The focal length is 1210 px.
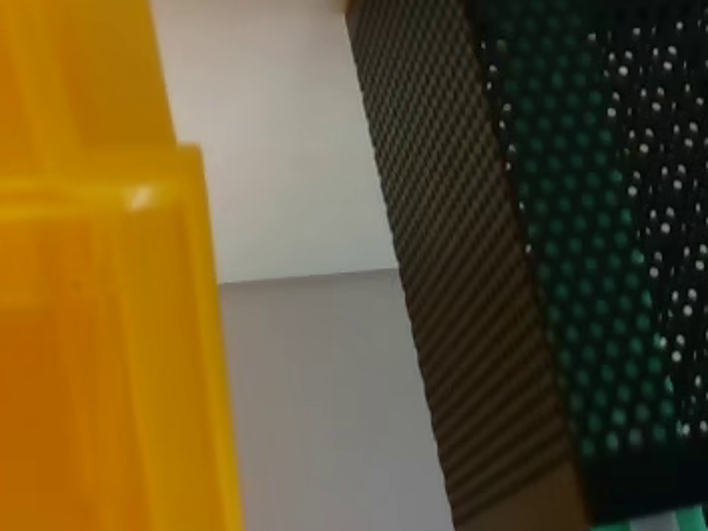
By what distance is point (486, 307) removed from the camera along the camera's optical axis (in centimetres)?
17.4

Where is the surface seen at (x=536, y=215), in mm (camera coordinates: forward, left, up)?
(157, -24, 7)

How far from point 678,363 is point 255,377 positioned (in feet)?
0.820

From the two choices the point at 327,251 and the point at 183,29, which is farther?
the point at 327,251

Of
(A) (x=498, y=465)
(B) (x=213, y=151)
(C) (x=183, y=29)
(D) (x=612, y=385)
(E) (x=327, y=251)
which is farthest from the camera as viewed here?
(E) (x=327, y=251)

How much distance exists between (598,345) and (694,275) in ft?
0.057

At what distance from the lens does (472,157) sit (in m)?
0.171

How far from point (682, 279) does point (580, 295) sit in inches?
0.57

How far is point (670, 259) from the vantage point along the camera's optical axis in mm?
157

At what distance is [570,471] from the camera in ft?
0.487

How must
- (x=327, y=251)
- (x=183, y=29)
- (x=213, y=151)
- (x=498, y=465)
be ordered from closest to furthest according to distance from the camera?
(x=498, y=465) < (x=183, y=29) < (x=213, y=151) < (x=327, y=251)

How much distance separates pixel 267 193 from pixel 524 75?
162 millimetres

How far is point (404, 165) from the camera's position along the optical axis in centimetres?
21.0

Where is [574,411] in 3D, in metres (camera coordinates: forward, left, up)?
(0.149, -0.027, -0.018)

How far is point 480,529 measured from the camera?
0.632ft

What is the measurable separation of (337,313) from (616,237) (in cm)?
24.7

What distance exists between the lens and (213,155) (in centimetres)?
29.0

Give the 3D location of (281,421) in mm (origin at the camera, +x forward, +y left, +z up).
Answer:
(389, 23, -50)

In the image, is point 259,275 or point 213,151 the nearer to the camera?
point 213,151

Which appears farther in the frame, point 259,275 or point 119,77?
point 259,275

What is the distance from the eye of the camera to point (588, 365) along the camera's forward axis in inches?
5.94

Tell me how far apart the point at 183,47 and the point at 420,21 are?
6.7 centimetres

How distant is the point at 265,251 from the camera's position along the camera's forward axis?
0.364 metres
